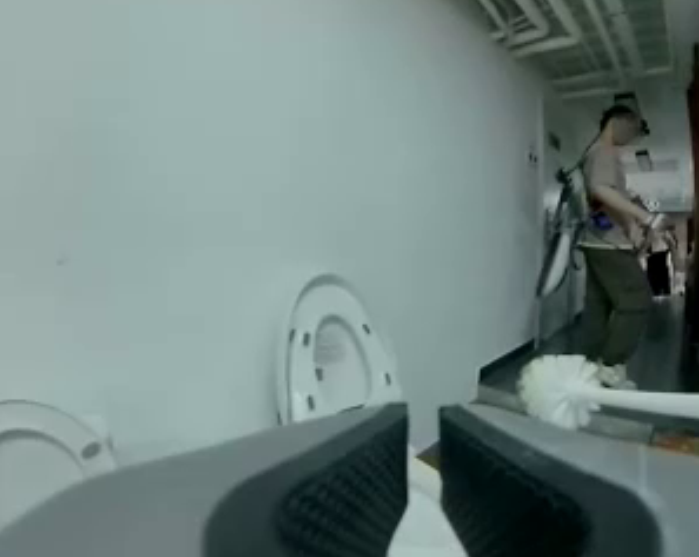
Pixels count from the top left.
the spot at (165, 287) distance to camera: 91 centimeters
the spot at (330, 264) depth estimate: 124 centimeters
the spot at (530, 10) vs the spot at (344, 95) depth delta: 36 centimeters
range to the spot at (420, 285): 156 centimeters
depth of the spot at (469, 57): 171 centimeters
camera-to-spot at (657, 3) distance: 136 centimeters
